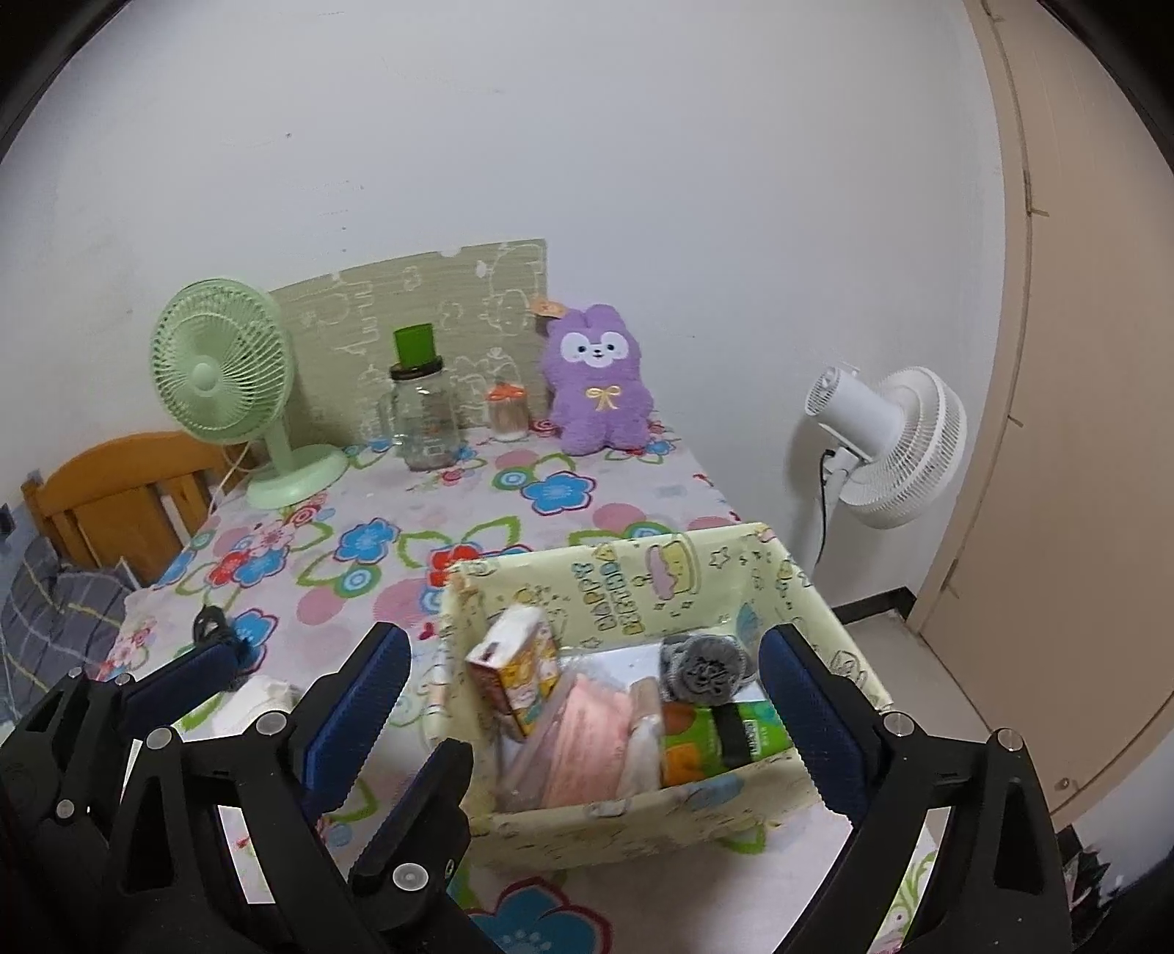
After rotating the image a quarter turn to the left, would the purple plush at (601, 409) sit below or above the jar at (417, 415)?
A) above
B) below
A) above

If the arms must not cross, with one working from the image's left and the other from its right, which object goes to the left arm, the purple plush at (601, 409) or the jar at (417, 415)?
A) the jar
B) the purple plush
A) the jar

